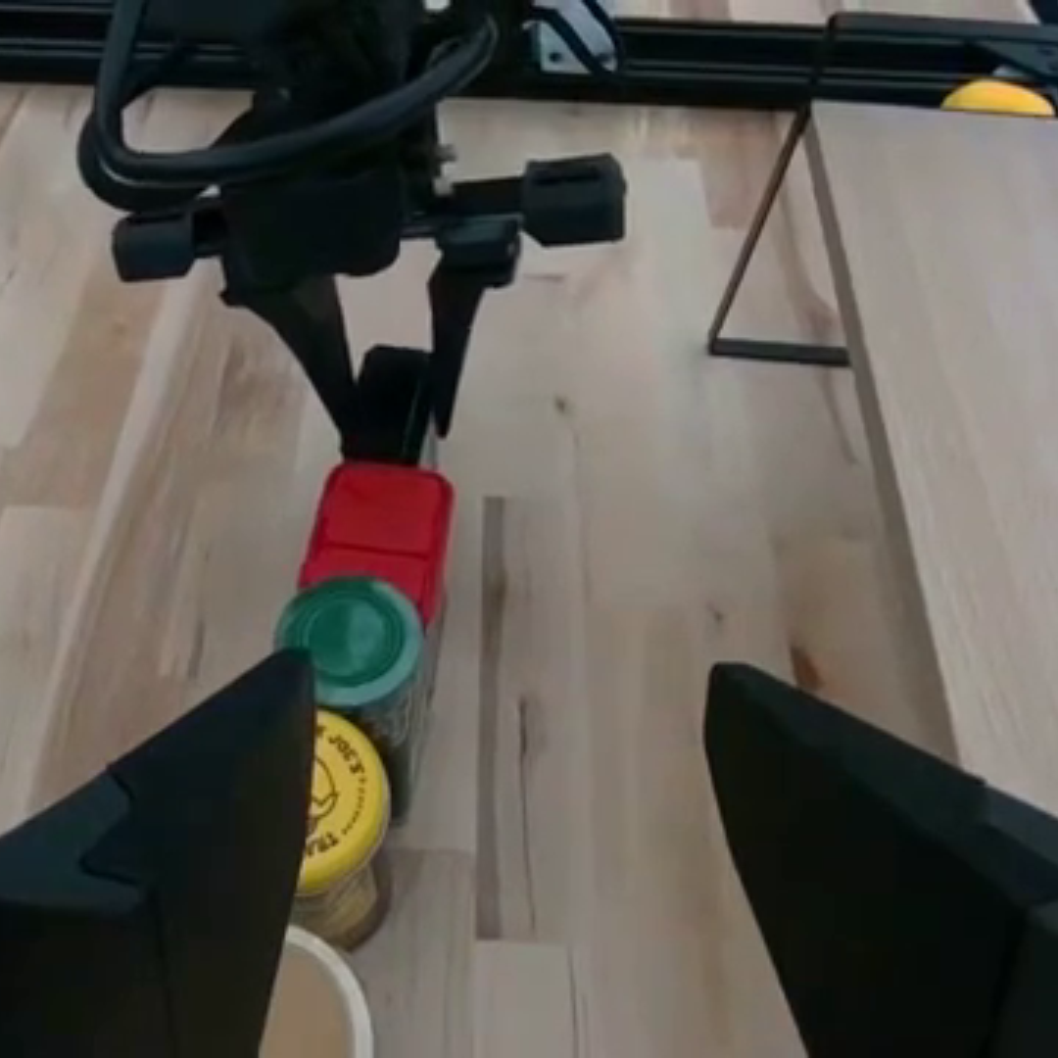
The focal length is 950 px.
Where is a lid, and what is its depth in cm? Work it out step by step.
Position in the image: (348, 809)
Edge pixels: (338, 881), (357, 729)
Size in the image = √((357 - 338)² + (881 - 729)²) = 153 px
Real size ≈ 4.0 cm
Depth = focal length · real size / size in the image = 950 · 4.0 / 153 = 24.8 cm
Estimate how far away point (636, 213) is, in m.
0.57
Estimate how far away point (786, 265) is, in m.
0.54
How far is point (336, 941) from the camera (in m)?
0.32
